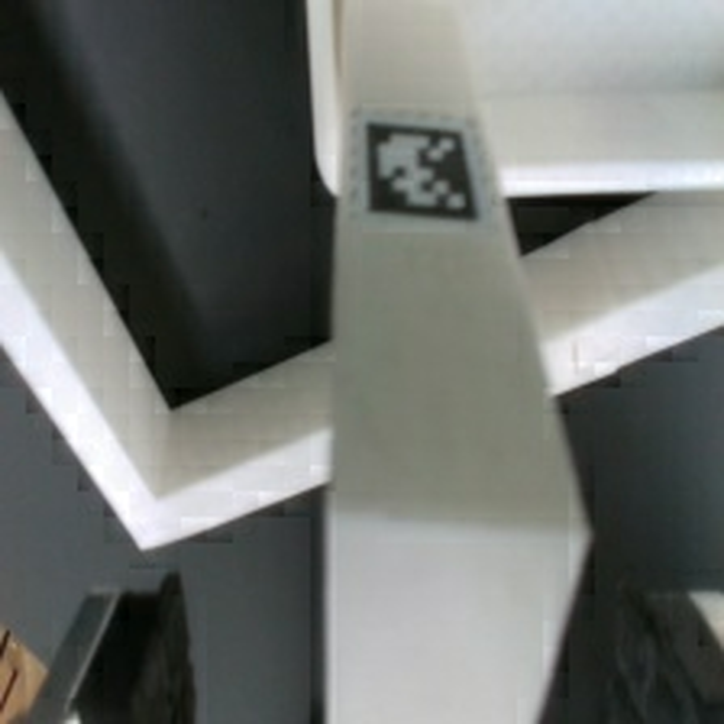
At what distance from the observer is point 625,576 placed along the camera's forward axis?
339 mm

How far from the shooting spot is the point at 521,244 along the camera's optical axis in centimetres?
22.0

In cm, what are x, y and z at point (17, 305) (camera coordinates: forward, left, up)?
(18.3, 12.5, 1.0)

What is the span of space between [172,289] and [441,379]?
0.180 metres

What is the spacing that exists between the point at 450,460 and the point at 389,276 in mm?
24

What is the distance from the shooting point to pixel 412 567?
2.42 inches

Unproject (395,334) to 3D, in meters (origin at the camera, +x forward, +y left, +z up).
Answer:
(0.074, -0.004, 0.002)

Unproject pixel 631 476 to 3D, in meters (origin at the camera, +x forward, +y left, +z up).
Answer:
(0.292, -0.151, -0.039)

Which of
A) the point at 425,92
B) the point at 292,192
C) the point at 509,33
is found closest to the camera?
the point at 425,92

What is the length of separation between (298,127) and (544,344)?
10.7 centimetres

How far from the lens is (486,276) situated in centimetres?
8.2

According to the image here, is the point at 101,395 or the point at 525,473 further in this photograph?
the point at 101,395

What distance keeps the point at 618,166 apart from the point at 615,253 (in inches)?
1.27

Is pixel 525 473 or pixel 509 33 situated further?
pixel 509 33

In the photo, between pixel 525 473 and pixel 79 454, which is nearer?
pixel 525 473

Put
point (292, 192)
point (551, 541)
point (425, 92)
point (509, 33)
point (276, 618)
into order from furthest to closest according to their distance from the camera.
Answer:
point (276, 618), point (292, 192), point (509, 33), point (425, 92), point (551, 541)

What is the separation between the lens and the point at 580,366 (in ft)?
0.685

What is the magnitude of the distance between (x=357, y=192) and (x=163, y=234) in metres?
0.144

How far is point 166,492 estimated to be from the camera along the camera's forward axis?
0.770 ft

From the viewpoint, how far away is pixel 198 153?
19.5 cm

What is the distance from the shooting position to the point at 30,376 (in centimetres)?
19.7

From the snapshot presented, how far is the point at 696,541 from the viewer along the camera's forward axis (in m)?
0.325

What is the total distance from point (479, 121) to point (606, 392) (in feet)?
0.606
